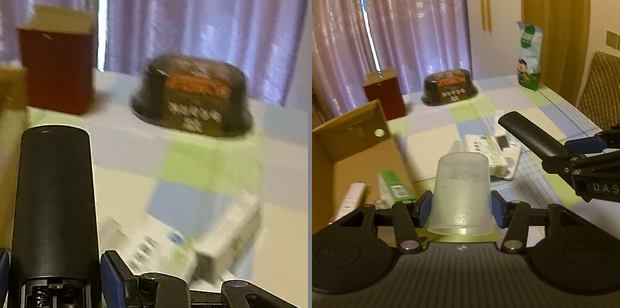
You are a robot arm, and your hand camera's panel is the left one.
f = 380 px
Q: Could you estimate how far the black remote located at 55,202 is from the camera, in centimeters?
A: 14.8 cm
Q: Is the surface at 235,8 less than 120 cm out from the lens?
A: no
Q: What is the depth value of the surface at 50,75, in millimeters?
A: 582 mm
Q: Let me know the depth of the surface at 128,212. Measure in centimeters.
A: 46.8 cm
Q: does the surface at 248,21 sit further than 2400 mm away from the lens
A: no
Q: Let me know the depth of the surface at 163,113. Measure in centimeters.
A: 61.5 cm
